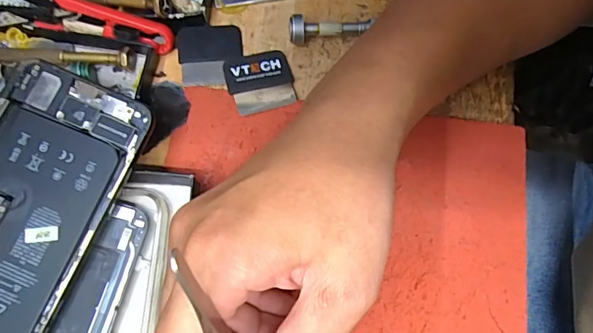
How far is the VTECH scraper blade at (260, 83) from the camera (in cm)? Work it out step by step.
Endpoints: (227, 90), (293, 75)
Actual span: about 4.1 cm
Span in the image = sqrt((293 - 227)^2 + (90 - 75)^2) = 68 px
Focal length: about 440 px
Depth = focal length * actual span / span in the image = 440 * 4.1 / 68 = 26.5 cm
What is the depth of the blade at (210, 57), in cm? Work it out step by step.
Endpoints: (178, 55), (243, 55)
Actual span: about 4.1 cm
Span in the image = 243 - 178 = 65 px
Depth = focal length * actual span / span in the image = 440 * 4.1 / 65 = 27.8 cm
